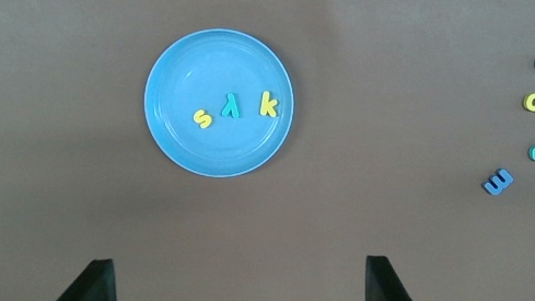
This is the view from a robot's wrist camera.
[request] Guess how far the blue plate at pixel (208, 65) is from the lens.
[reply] The depth is 57.3 cm.
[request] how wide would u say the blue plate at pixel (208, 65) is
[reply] Somewhere near 19.9 cm.
